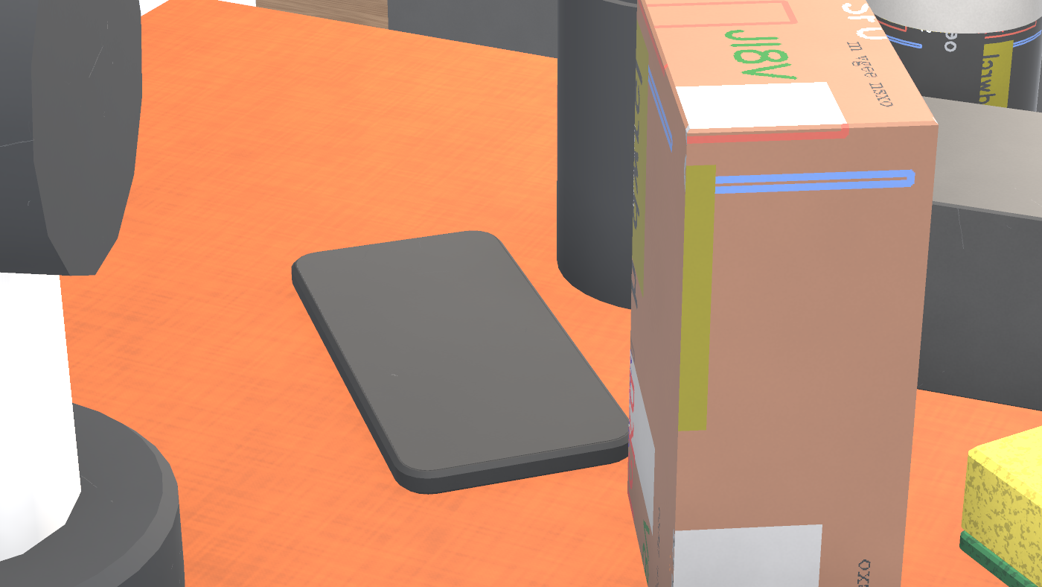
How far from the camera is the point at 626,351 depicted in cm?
80.6

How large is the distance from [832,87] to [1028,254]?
0.182 m

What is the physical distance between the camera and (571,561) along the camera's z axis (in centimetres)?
69.4

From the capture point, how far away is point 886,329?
0.593 m

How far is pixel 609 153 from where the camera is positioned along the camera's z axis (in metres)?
0.811

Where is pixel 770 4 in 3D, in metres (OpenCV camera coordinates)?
(0.066, -0.076, 0.639)

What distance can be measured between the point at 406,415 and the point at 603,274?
112 millimetres

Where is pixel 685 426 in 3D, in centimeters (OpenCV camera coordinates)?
(4.1, 3.3, 60.2)

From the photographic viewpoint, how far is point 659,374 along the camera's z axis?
0.635 m

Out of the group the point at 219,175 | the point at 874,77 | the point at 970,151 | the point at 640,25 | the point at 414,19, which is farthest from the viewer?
the point at 414,19

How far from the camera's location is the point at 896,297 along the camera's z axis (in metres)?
0.590

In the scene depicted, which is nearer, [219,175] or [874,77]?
[874,77]

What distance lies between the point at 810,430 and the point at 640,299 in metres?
0.085

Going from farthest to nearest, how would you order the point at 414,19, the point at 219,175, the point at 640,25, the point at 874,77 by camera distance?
the point at 414,19
the point at 219,175
the point at 640,25
the point at 874,77

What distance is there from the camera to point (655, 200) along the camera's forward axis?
0.630 m

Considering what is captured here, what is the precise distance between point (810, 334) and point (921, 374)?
196mm

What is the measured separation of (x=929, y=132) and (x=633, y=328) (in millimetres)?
146

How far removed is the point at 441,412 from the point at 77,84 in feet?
0.684

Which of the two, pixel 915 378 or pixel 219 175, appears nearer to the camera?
pixel 915 378

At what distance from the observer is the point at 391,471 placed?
735 mm

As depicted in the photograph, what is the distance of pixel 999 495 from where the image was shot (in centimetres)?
67.4

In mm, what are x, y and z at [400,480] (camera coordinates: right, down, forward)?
(-36, 56, 727)
